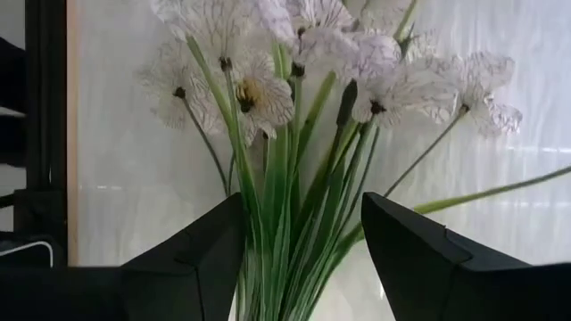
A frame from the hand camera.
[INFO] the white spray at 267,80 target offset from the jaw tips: Left by 2 cm, up by 4 cm, forward by 1 cm.
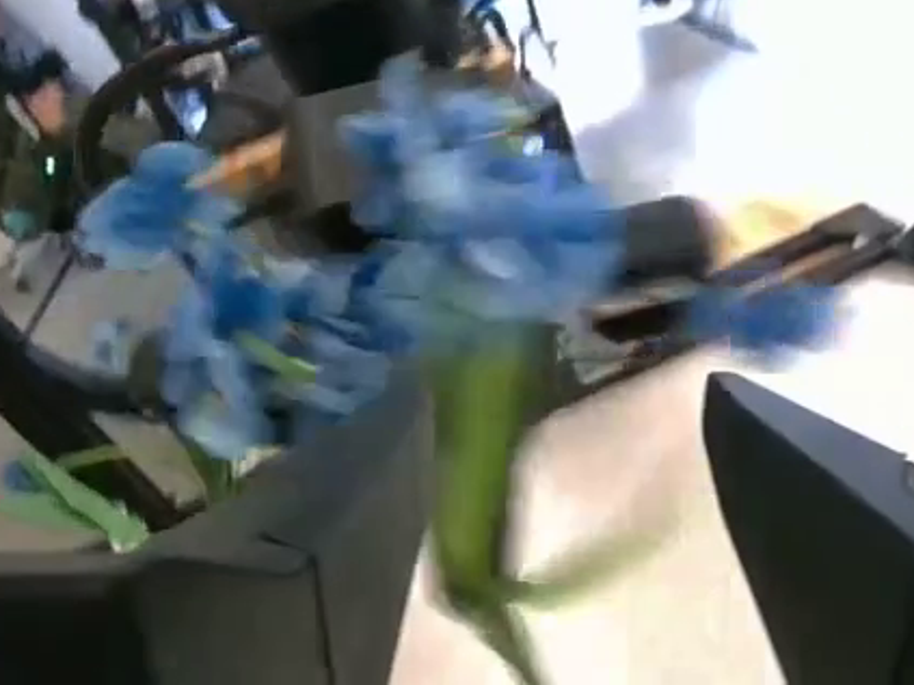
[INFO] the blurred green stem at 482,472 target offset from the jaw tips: Left by 2 cm, down by 6 cm, forward by 6 cm.
